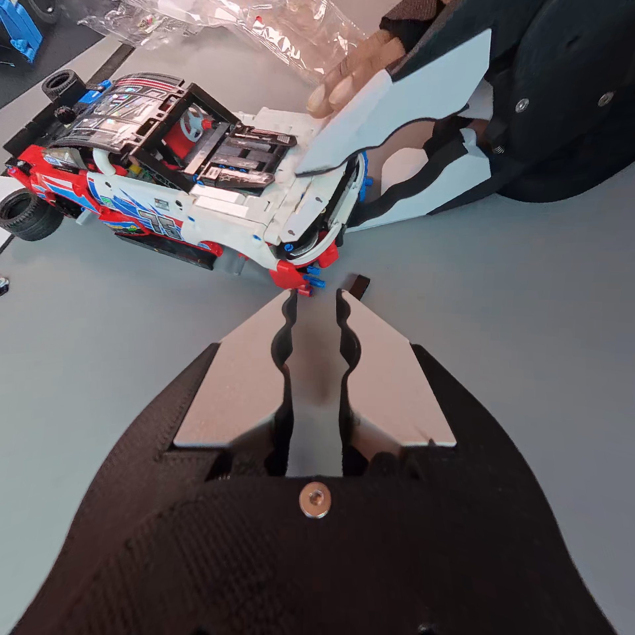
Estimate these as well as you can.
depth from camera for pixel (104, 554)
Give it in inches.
1.8

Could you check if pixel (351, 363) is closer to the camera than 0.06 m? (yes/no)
No

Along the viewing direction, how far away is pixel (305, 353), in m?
0.168

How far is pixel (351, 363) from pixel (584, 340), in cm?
14.3

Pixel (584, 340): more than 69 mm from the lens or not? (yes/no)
Yes

